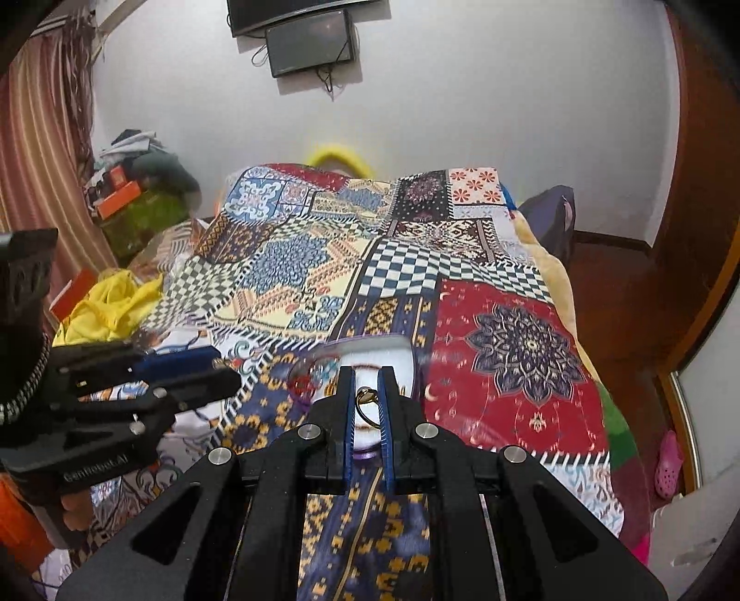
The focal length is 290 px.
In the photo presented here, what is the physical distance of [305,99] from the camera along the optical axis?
1099mm

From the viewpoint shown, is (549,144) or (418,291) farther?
(549,144)

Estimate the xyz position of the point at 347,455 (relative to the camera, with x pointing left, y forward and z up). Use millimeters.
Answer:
(4, 72, -42)

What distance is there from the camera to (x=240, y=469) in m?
0.065

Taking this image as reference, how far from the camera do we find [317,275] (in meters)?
0.343

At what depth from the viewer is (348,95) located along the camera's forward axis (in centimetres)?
107.0

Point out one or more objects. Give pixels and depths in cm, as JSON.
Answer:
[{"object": "box", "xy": [370, 356], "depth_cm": 22.4}]

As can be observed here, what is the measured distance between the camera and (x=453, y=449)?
6.9cm

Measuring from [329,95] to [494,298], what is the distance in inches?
51.14

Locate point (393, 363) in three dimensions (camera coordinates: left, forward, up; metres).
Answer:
(-0.025, 0.214, -0.044)

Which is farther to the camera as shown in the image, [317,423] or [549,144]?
[549,144]

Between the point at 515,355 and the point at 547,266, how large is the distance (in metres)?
0.281

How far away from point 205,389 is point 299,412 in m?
0.105

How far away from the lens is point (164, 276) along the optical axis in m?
0.657

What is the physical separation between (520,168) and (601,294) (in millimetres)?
750

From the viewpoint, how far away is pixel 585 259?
48.35 inches

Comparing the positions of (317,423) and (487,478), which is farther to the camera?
(317,423)

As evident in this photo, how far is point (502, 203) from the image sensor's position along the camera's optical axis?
1.860 ft
